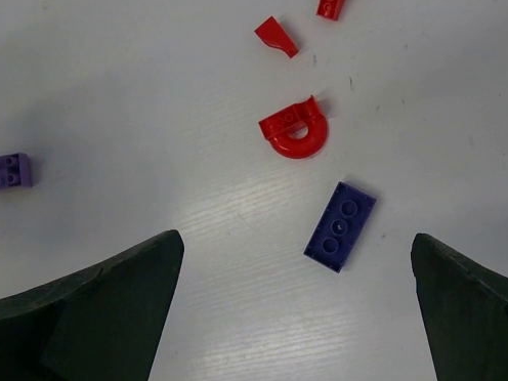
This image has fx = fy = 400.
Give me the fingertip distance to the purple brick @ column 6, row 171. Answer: 36.0 centimeters
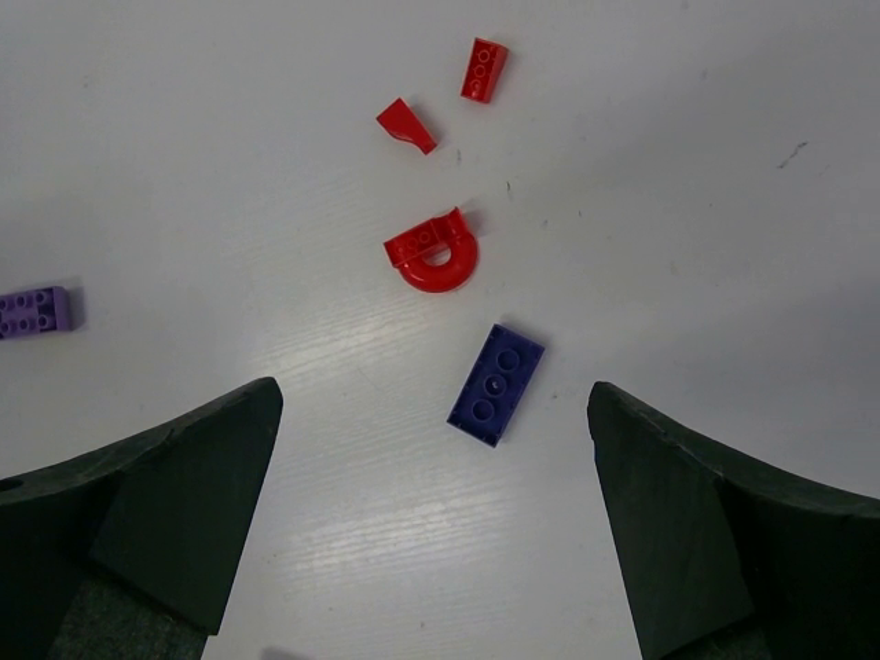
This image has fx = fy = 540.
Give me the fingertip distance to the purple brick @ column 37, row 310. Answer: 35.3 centimeters
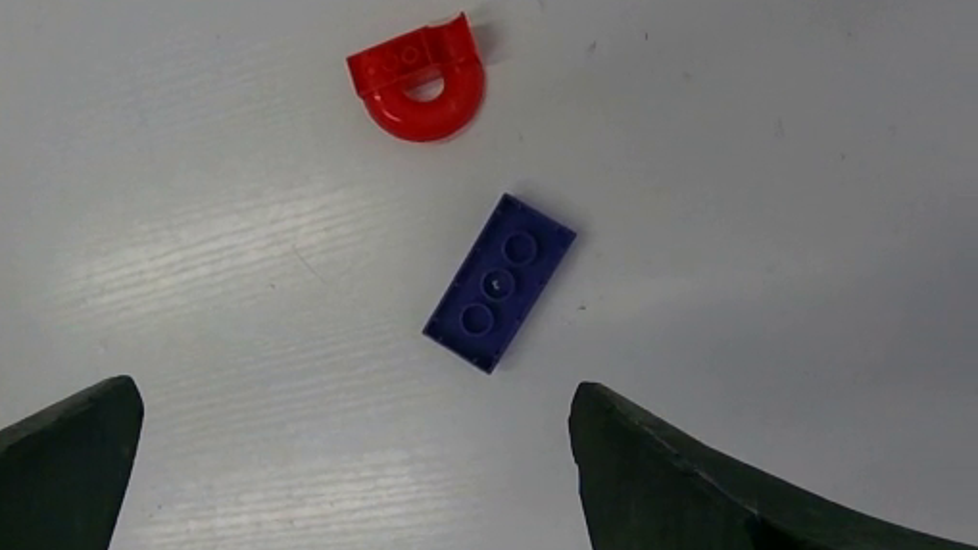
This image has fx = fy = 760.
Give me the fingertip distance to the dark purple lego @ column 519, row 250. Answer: 16.2 centimeters
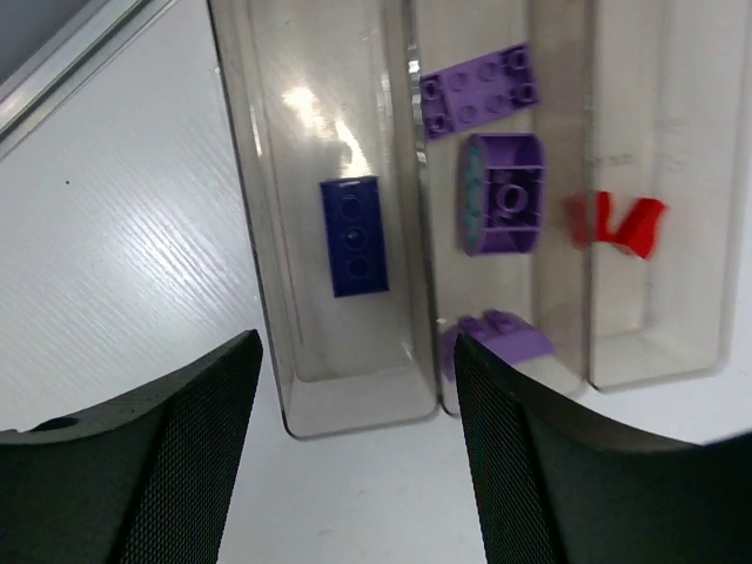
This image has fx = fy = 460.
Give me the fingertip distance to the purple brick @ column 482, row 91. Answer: 15.5 centimeters
